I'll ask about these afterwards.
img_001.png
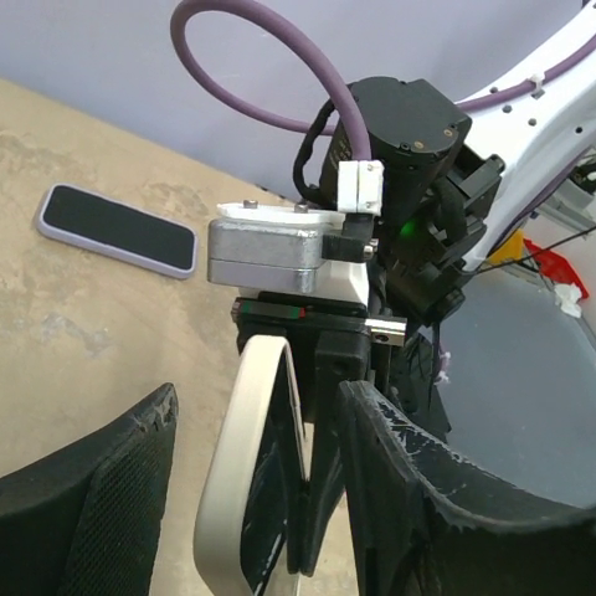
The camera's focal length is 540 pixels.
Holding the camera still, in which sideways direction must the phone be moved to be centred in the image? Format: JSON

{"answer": "right"}

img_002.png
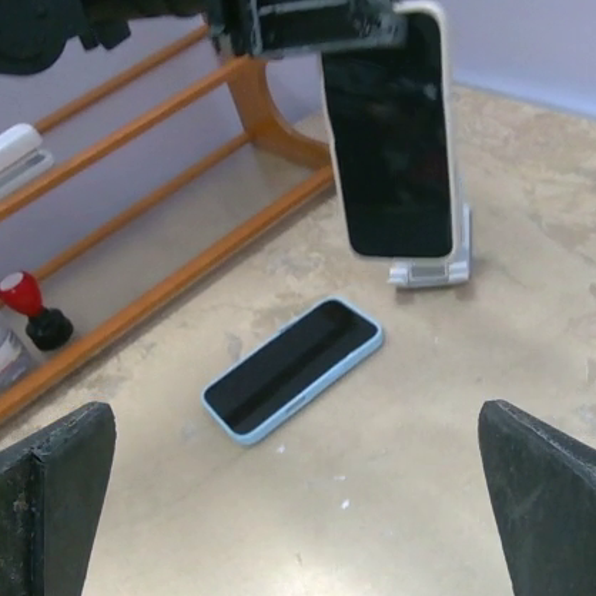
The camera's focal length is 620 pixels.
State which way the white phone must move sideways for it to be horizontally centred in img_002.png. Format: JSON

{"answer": "left"}

